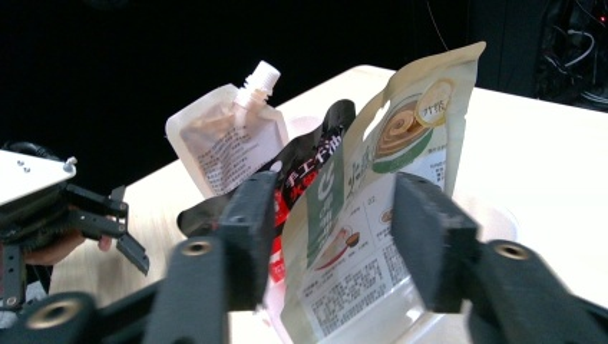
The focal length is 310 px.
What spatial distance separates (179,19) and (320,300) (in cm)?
104.0

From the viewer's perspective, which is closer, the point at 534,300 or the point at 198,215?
the point at 534,300

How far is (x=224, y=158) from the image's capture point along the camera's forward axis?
242 millimetres

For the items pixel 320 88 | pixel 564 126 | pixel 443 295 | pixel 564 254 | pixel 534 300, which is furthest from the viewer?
pixel 320 88

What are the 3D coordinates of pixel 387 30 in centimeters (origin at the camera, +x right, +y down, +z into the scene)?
(36.6, -61.3, 133.3)

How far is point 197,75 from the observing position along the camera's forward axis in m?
1.05

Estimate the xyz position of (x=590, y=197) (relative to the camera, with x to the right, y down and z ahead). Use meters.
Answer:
(0.238, 0.020, 0.256)

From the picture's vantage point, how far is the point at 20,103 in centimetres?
85.1

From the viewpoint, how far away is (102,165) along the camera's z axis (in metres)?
1.01

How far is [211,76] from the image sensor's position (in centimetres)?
107.5

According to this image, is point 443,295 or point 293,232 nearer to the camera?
point 443,295

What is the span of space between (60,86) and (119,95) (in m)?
0.14

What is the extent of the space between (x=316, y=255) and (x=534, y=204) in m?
0.23

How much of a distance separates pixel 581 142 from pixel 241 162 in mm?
330

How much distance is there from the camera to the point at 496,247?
0.223 ft

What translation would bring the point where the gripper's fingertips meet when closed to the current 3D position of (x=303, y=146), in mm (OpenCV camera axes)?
(-9, -23, 64)

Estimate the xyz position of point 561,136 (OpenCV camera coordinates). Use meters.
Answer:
(0.267, -0.037, 0.318)

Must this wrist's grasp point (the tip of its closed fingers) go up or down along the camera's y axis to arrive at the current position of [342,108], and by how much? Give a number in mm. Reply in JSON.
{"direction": "up", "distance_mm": 46}

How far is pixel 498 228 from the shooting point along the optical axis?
258mm

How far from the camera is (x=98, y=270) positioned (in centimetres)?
36.3

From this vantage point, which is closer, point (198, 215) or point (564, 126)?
point (198, 215)

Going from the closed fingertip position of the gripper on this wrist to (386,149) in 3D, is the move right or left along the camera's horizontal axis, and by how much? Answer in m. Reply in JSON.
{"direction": "right", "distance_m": 0.029}

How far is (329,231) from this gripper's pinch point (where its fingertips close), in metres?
0.04

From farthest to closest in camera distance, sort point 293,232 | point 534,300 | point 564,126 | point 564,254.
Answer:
1. point 564,126
2. point 564,254
3. point 293,232
4. point 534,300

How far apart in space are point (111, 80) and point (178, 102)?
0.662ft

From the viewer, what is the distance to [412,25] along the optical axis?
4.315 ft

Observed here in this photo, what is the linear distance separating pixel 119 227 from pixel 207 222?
18.1 cm
